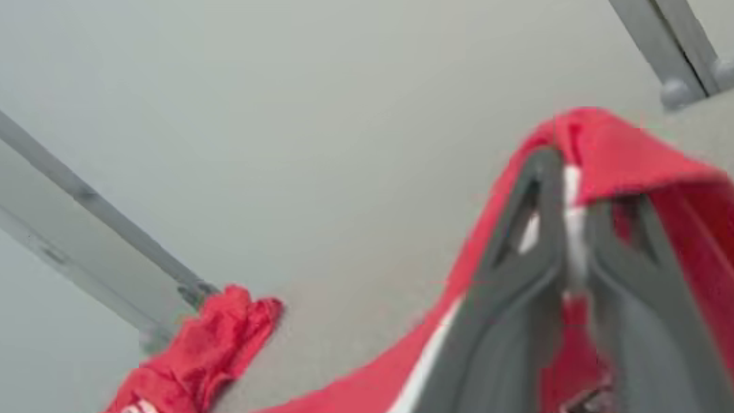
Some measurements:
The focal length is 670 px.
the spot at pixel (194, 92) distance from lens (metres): 1.063
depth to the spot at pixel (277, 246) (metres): 1.252
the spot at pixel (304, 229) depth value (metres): 1.192
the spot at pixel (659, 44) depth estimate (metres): 0.711
